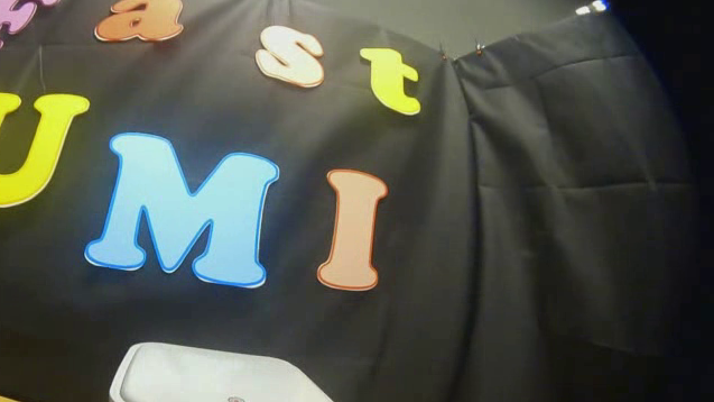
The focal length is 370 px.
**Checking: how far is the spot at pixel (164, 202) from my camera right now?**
586 mm, roughly.

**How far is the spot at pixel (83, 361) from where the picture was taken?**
About 435 mm.

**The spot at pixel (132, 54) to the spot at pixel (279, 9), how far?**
Estimated: 478 mm.

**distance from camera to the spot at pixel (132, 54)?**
Roughly 641 mm.

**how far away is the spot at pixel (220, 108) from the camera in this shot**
Approximately 712 mm.

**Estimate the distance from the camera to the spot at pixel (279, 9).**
Estimated at 923 mm.

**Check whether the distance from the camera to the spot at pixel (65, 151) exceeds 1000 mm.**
no

